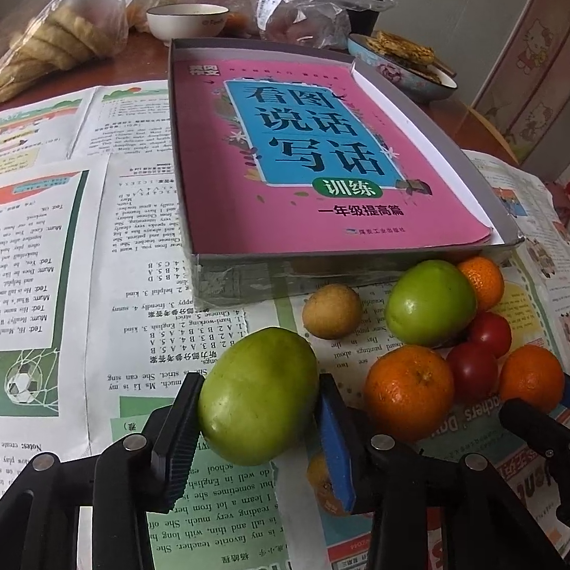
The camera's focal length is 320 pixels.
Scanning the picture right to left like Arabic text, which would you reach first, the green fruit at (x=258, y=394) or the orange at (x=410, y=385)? The orange
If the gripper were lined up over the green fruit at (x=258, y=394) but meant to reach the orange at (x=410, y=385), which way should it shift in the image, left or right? Right
